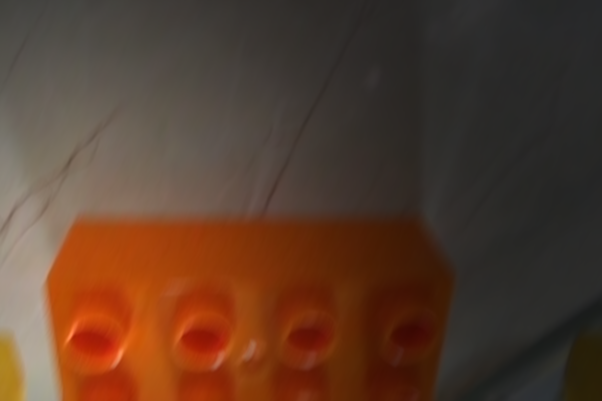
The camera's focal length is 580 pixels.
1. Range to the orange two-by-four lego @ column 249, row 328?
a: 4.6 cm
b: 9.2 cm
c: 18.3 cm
b
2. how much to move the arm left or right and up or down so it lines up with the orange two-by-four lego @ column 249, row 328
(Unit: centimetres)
0.7 cm to the left, 0.6 cm up
